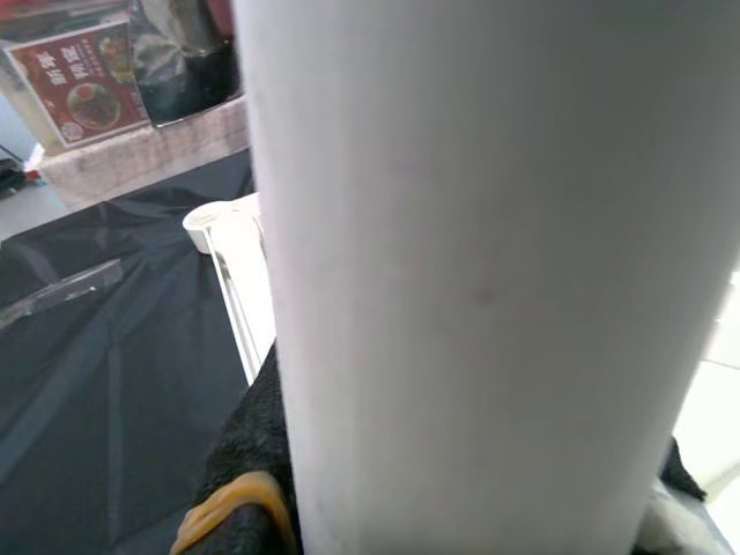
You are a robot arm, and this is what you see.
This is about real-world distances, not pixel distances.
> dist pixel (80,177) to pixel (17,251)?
38 cm
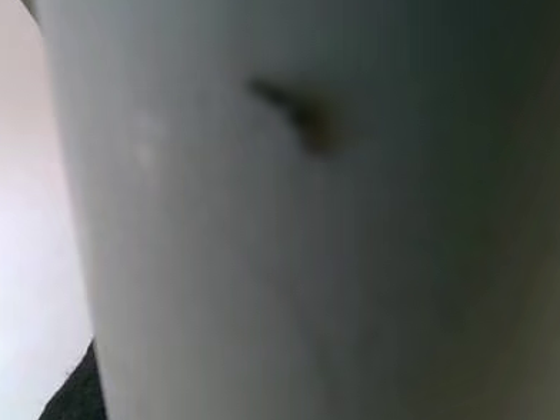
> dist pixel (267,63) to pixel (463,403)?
5 cm
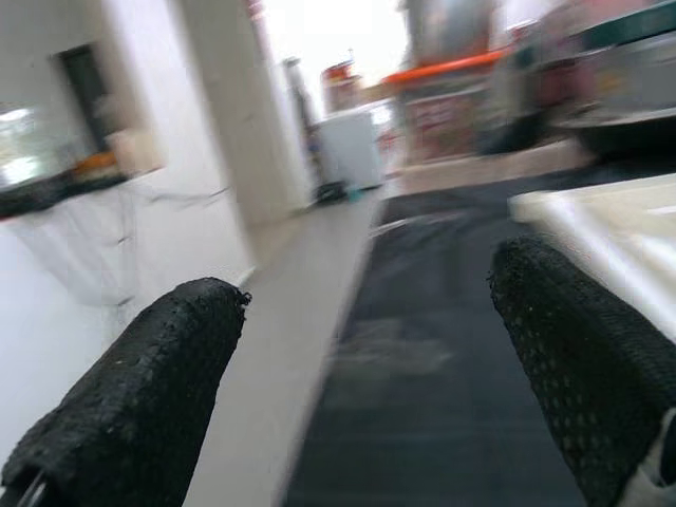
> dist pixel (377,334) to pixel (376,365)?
6 cm
